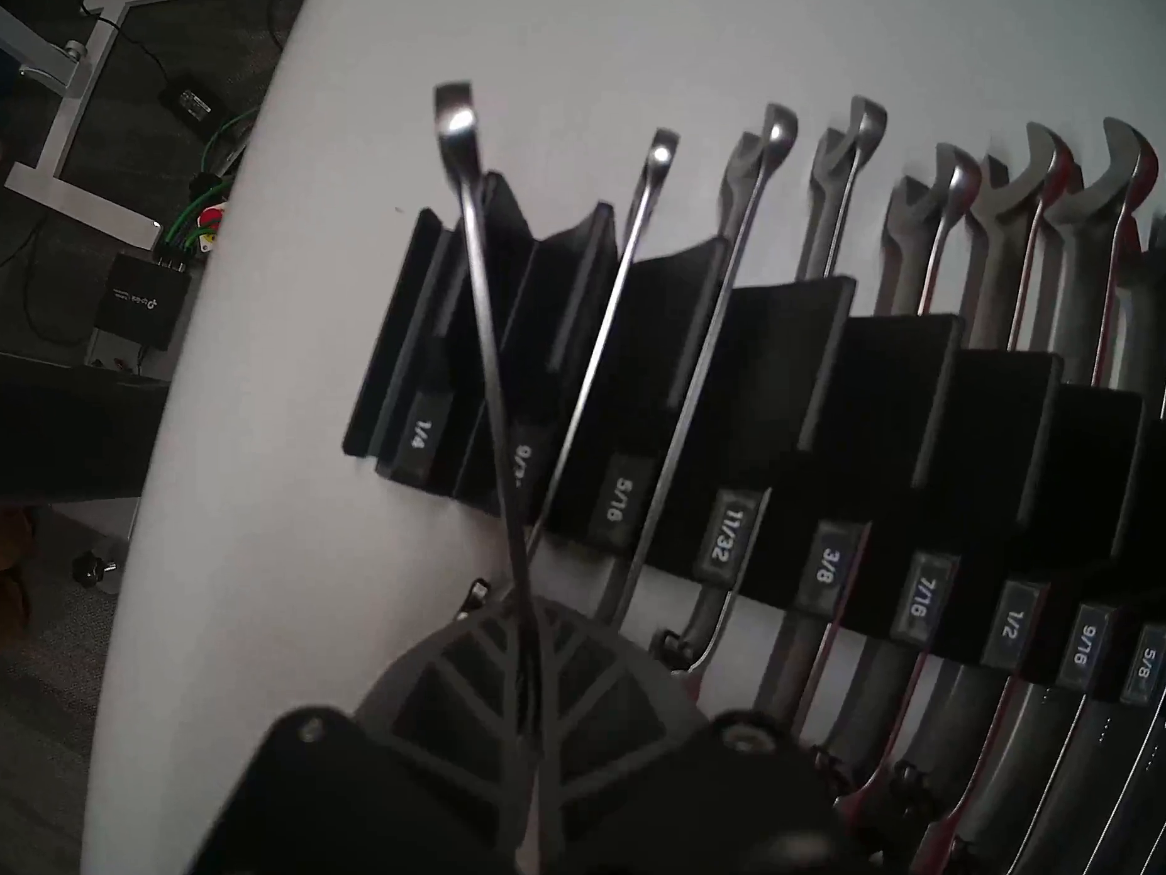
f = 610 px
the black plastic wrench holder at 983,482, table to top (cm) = 3
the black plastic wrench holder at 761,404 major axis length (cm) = 6
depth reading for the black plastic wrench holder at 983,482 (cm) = 10
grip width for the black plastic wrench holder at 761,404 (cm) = 2
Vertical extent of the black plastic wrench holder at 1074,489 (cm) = 3
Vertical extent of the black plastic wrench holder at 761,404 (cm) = 3
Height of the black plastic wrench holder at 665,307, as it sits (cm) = 2
